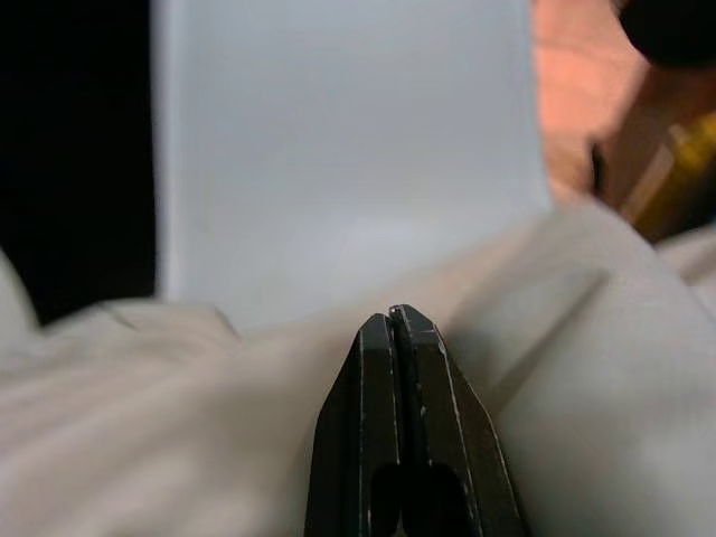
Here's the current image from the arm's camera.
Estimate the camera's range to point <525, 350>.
9.0 centimeters.

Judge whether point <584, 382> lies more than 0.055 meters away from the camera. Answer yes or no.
Yes

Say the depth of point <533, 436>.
Depth: 7.5 centimeters.

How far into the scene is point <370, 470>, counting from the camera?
It's about 6.4 centimeters away.

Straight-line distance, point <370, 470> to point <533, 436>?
2.9 centimeters or so.

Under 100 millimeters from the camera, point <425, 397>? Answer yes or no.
Yes

